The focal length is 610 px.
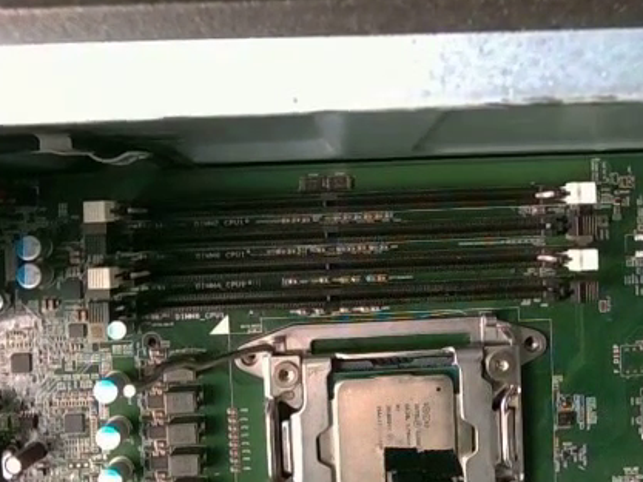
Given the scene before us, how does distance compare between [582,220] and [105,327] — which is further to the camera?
[105,327]

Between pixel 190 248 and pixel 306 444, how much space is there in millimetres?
74

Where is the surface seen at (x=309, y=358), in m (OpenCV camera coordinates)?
(-0.004, 0.038, 0.199)

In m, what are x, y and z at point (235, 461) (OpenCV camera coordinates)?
(-0.028, 0.073, 0.208)

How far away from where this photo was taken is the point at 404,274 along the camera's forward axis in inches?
7.87

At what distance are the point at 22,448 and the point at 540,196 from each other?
0.186 metres

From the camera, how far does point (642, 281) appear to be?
0.198 m

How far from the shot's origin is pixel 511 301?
200mm

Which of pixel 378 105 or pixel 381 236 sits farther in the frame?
pixel 381 236

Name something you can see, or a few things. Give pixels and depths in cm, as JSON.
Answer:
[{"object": "cpu cover", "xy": [307, 436], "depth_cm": 19.8}]

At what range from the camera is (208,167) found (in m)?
0.204

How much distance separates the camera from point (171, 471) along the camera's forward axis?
0.202m

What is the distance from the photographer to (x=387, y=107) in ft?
0.176

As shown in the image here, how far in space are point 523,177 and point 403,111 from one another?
0.504 ft

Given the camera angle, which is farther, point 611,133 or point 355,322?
point 355,322

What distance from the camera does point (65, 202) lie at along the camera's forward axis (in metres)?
0.207

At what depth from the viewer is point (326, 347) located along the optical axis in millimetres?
202

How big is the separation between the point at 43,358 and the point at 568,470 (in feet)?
0.588
